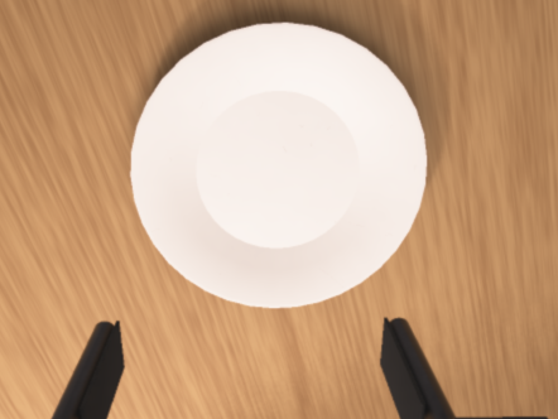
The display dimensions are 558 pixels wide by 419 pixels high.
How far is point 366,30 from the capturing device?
16.56 inches

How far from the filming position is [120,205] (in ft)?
1.504

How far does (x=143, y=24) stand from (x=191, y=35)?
3.5 cm

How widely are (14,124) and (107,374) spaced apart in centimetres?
36.7

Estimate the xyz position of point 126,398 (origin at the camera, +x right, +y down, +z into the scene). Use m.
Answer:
(-0.146, 0.181, 0.527)

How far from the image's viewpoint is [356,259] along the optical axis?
46.8cm

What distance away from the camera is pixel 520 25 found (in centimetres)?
42.5

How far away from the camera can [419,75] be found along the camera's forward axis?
0.434 meters

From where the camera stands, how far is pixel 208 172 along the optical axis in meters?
0.448

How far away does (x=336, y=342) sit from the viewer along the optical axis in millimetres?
514

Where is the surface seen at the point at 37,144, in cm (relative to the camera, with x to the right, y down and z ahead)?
(-18.9, -5.0, 43.8)

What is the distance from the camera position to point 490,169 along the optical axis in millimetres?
462
